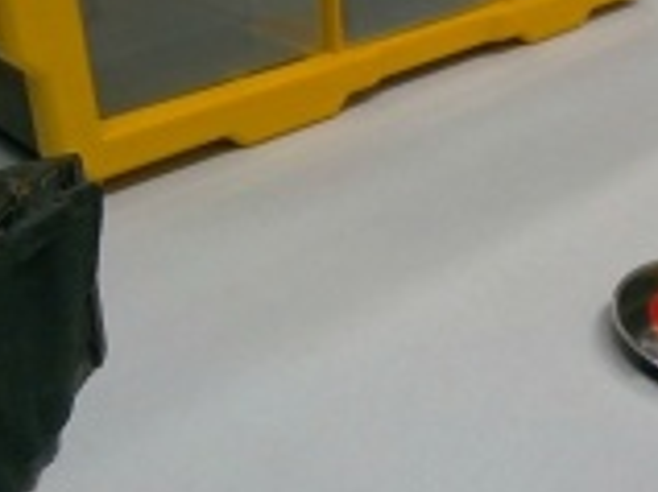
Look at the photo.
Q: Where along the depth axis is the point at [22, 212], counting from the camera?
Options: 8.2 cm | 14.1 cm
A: 8.2 cm
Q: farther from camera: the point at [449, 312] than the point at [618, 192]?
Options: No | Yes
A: No
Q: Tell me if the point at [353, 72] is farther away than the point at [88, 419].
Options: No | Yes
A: Yes
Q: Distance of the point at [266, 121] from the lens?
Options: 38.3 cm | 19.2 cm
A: 38.3 cm
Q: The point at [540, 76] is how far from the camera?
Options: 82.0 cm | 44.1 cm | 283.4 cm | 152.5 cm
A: 44.1 cm
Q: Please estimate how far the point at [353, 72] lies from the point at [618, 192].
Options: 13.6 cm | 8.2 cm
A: 13.6 cm
